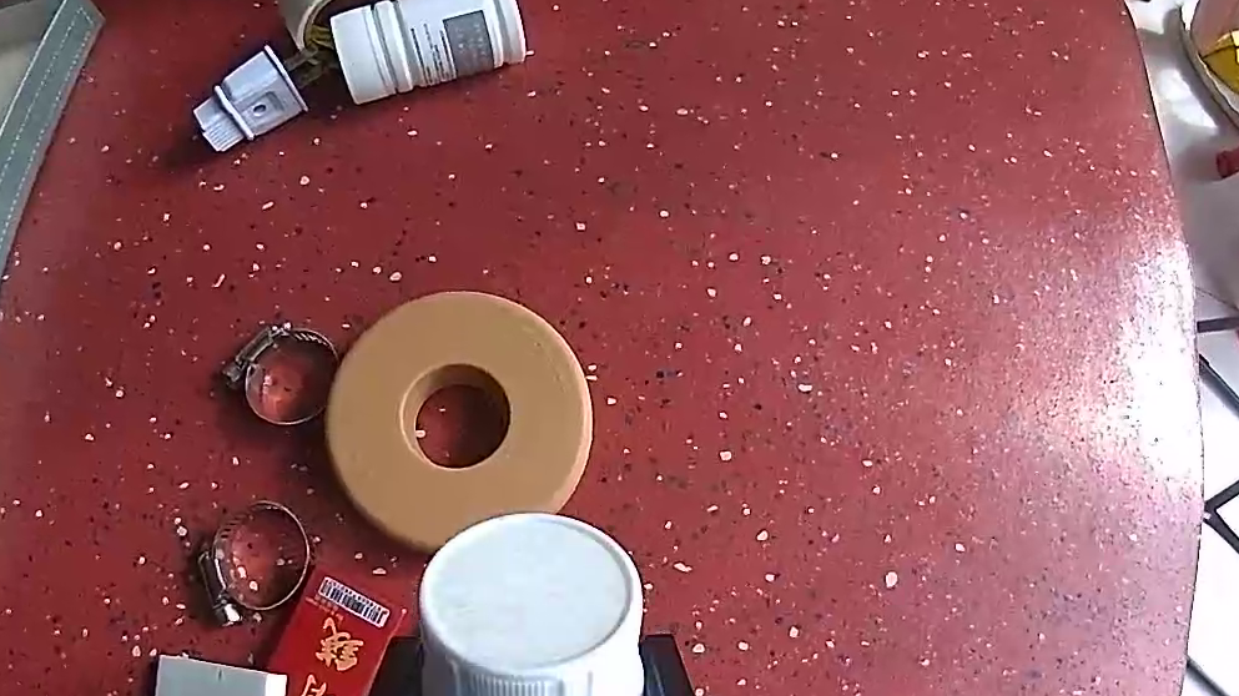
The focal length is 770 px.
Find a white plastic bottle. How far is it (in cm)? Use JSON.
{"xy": [535, 681], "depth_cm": 9.1}
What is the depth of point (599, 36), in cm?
28.8
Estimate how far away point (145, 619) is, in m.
0.25
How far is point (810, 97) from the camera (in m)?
0.28
